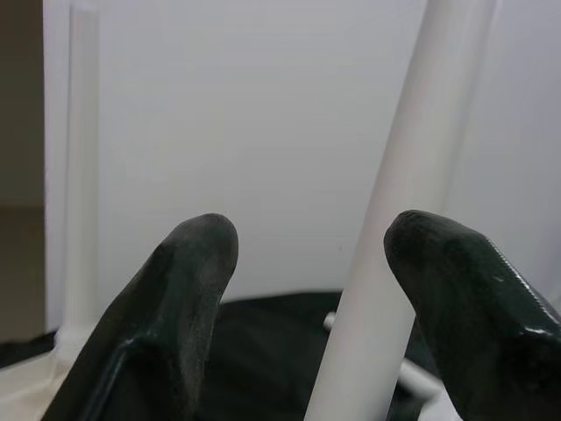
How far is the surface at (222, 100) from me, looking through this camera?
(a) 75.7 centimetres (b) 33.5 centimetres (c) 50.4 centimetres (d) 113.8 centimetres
c
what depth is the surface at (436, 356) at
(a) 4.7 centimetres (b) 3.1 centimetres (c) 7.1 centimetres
c
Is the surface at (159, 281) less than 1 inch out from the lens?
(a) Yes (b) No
b
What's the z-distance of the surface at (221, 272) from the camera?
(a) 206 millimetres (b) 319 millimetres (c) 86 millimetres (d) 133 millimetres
c
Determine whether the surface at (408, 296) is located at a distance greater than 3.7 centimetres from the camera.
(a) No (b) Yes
b
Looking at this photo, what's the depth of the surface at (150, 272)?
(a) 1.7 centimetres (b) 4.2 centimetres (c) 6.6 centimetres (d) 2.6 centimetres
c
